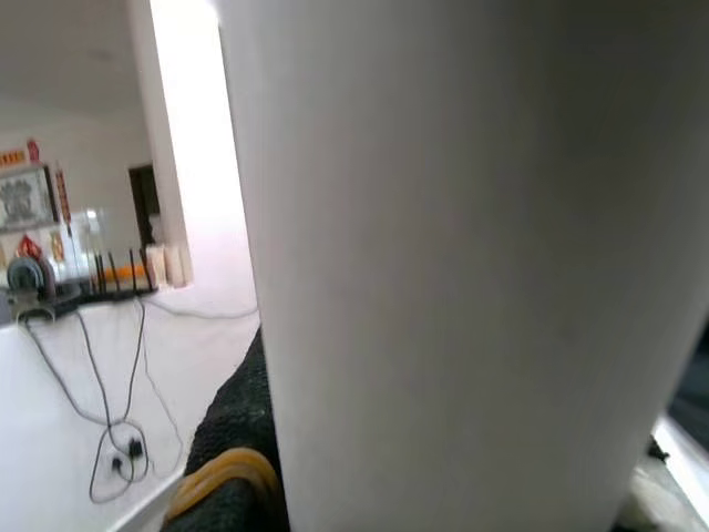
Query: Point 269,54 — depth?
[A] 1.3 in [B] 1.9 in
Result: [B]
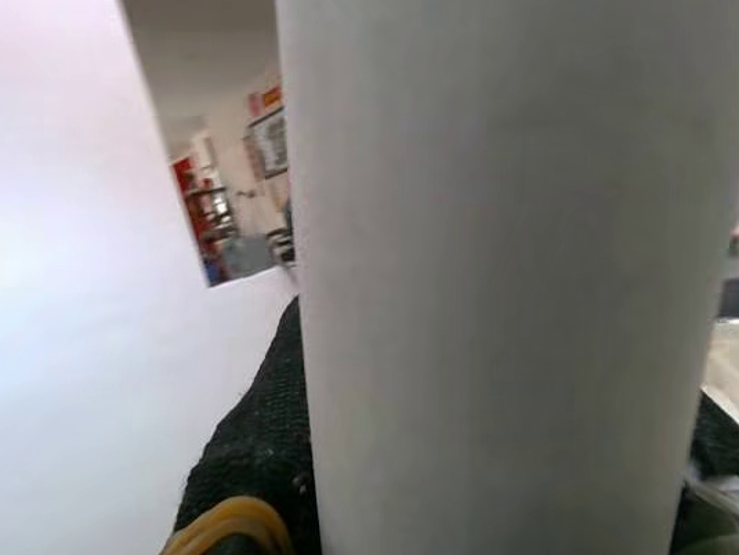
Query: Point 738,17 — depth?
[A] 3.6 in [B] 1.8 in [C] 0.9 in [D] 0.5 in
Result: [B]
